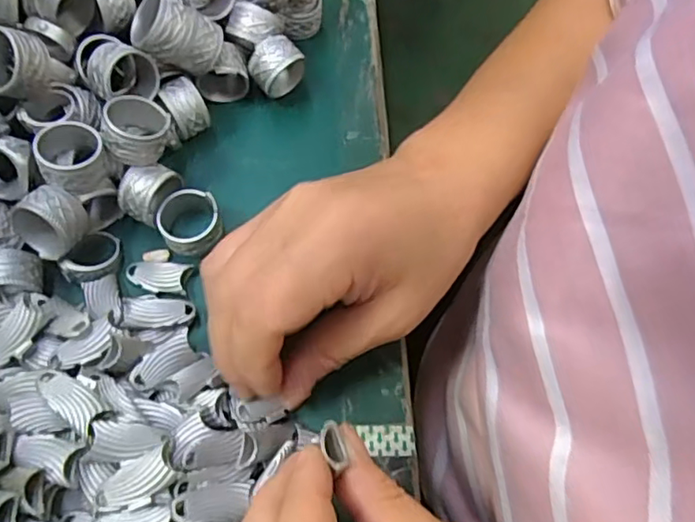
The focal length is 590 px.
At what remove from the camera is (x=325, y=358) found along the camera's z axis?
0.743 feet

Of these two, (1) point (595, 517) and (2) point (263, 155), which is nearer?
(1) point (595, 517)

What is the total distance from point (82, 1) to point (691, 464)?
0.305m

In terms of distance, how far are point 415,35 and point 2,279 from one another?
1215 mm

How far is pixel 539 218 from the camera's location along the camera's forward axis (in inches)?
8.63

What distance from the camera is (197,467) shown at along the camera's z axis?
0.217 metres

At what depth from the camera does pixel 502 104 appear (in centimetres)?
26.6

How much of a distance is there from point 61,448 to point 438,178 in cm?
17.3

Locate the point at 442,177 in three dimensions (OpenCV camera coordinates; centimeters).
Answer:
(3.8, -3.3, 23.7)

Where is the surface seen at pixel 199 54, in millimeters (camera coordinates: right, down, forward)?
(-69, -97, 282)

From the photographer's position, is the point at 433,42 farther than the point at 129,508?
Yes

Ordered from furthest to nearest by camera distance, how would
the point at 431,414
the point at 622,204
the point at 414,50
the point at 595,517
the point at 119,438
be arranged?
1. the point at 414,50
2. the point at 431,414
3. the point at 119,438
4. the point at 622,204
5. the point at 595,517

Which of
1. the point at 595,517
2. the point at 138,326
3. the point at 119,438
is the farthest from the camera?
the point at 138,326

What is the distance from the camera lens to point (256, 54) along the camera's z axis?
0.297 meters

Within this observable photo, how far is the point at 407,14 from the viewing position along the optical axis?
4.200 feet

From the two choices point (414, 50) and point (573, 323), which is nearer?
point (573, 323)

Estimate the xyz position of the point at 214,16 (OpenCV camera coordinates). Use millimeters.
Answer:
(-66, -121, 298)

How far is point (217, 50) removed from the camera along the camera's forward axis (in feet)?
0.940

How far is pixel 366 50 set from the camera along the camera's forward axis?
13.03 inches

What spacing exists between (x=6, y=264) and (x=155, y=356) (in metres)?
0.074

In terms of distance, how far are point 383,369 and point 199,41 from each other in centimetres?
17.4

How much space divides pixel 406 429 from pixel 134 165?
0.168 m

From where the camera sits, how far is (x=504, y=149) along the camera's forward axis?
24.9 cm
